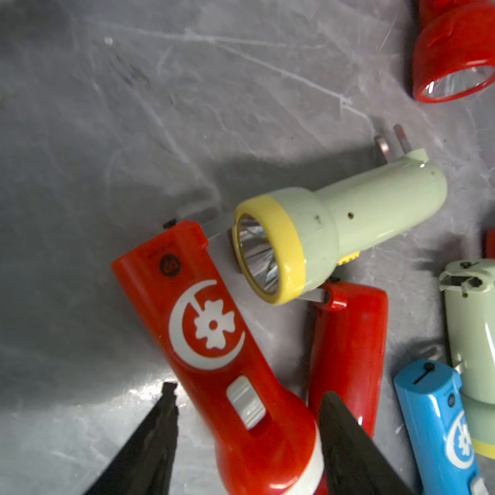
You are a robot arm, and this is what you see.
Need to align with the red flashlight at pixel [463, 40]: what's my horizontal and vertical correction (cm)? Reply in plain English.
Correction is 11.3 cm to the right and 11.5 cm up.
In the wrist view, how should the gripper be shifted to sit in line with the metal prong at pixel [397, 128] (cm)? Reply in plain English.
8.9 cm to the right and 7.3 cm up in the gripper frame.
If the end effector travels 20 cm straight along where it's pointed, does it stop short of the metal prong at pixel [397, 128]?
No
